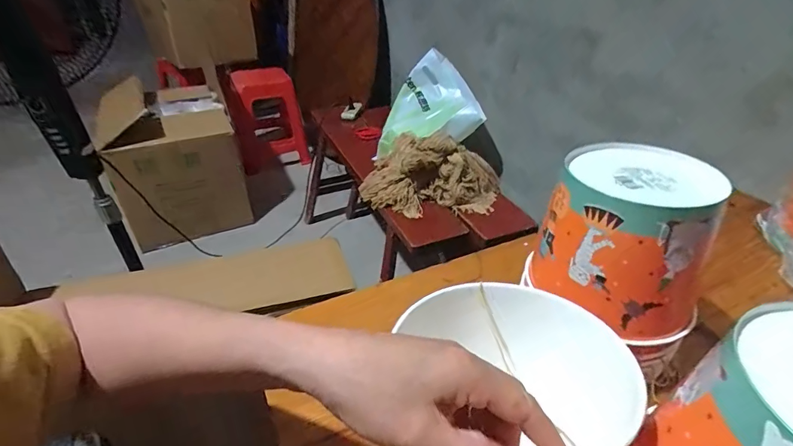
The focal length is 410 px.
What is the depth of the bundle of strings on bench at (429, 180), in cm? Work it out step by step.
Opposite edges: (358, 187), (499, 187)
Physical size ~ 37.5 cm
Size in the image = 499 - 358 = 141 px
Distance = focal length * physical size / size in the image = 410 * 37.5 / 141 = 109.0 cm
